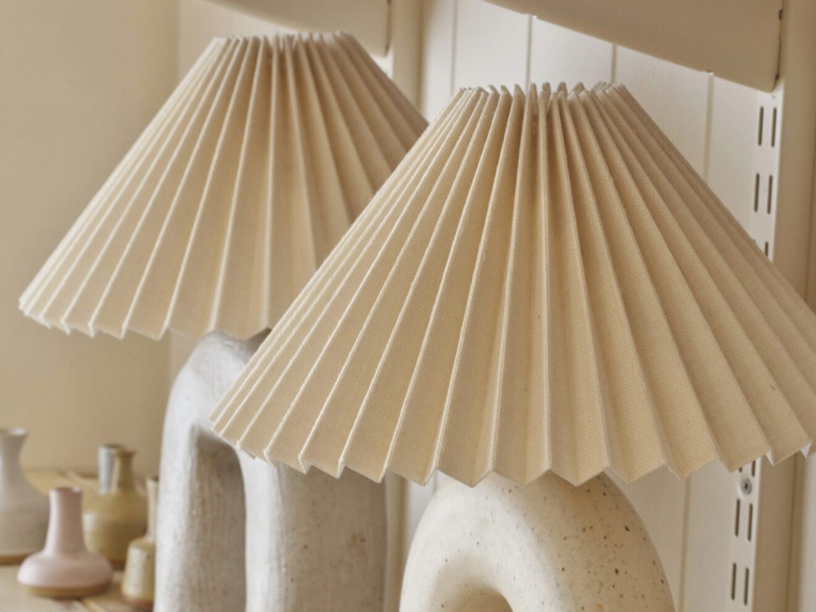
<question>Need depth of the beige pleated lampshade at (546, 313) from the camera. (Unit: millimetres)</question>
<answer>1411 millimetres.</answer>
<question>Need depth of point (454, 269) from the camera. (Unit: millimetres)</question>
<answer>1444 millimetres.</answer>
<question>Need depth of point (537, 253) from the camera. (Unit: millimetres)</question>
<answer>1445 millimetres.</answer>
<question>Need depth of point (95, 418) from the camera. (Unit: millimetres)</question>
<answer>2591 millimetres.</answer>
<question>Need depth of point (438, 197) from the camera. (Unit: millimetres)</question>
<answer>1481 millimetres.</answer>
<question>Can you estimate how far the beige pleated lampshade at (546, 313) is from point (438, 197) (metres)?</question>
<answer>0.119 metres.</answer>
